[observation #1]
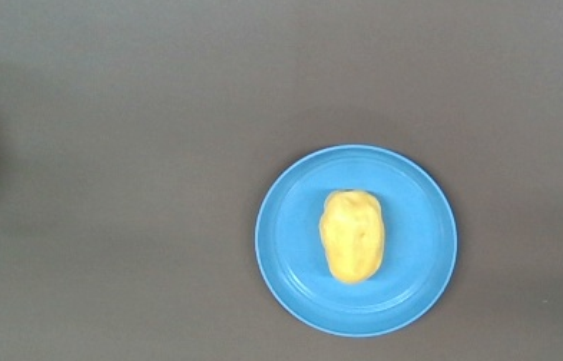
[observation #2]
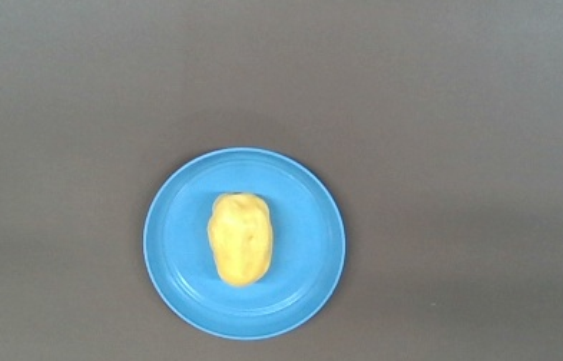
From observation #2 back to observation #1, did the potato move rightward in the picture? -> yes
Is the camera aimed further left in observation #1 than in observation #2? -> yes
